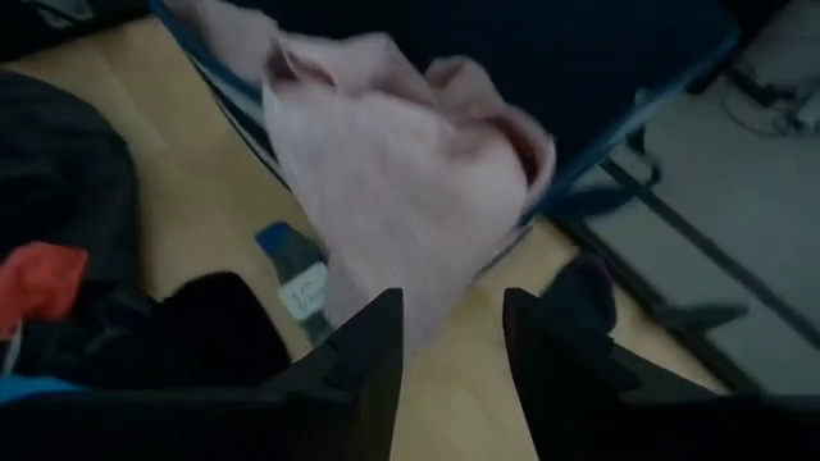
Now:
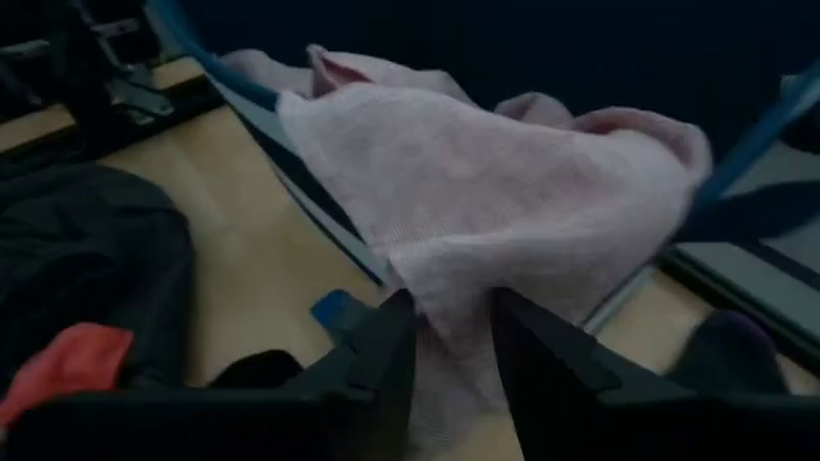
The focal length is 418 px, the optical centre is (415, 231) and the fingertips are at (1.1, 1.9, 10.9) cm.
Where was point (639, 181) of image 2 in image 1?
[491, 205]
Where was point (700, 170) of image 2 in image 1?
[539, 188]
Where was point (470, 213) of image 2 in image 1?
[390, 221]
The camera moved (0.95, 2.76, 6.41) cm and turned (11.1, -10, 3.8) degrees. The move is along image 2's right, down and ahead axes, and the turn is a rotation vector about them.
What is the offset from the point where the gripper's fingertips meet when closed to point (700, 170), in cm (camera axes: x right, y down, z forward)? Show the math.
Match in image 1: (539, 188)
Lens distortion: small
Without the rotation = (539, 188) rotated by (-11.1, 10, -3.8) degrees = (623, 258)
Disparity in y = 258 - 170 = 88 px
Pixels from centre = 258 - 231 = 27 px
Depth = (focal length * move down - pixels from centre * move ahead) / disparity = (418 * 2.76 - 27 * 6.41) / 88 = (1153.68 - 173.07) / 88 = 980.61 / 88 = 11.1 cm
Right of the camera = (x - centre x) * depth / focal length = (700 - 415) * 11.1 / 418 = 7.6 cm
Down from the camera = (y - centre y) * depth / focal length = (170 - 231) * 11.1 / 418 = -1.6 cm
Offset = (right, down, depth) - fingertips = (7.6, -1.6, 11.1) - (1.1, 1.9, 10.9) = (6.5, -3.5, 0.2) cm
Between the fingers? no
